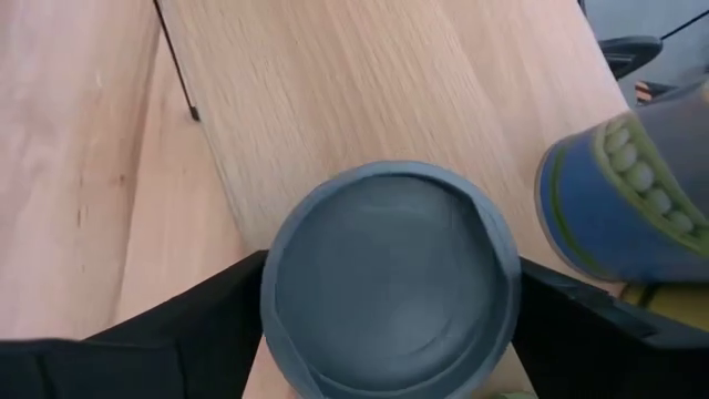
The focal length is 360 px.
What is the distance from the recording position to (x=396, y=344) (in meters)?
0.097

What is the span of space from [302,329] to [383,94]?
0.095m

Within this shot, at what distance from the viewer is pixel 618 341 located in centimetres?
6.2

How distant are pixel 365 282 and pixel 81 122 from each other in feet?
0.845

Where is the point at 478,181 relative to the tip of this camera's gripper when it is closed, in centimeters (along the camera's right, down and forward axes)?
(4.1, -2.7, 3.8)

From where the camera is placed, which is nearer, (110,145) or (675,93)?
(675,93)

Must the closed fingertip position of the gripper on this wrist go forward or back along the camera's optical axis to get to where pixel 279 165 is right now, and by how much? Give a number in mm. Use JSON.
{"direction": "forward", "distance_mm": 18}

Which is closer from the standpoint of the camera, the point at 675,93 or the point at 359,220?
the point at 359,220

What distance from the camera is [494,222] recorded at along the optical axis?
0.295 ft

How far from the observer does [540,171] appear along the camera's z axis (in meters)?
0.156

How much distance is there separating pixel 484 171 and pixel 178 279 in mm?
209

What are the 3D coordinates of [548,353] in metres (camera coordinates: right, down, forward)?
(0.044, 0.034, 0.080)

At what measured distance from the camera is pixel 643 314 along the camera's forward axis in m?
0.066

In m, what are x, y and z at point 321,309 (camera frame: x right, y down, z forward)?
(-0.008, 0.029, 0.095)

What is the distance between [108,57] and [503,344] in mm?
313

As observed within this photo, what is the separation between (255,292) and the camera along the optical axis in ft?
0.299

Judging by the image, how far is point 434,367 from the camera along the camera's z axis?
95 millimetres

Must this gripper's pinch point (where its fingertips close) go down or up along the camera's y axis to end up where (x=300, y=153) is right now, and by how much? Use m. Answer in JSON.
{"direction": "up", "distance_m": 0.036}

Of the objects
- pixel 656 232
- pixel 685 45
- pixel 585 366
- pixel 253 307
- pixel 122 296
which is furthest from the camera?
pixel 685 45

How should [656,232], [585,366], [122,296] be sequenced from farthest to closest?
[122,296]
[656,232]
[585,366]

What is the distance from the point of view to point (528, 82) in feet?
0.545

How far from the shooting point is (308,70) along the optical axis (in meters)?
0.137

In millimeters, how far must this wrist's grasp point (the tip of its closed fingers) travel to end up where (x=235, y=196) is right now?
55

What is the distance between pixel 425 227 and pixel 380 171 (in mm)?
20

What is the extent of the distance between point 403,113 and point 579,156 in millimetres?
70

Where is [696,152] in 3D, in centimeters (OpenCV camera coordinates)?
(9.6, -1.4, 10.0)

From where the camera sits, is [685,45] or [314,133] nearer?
[314,133]
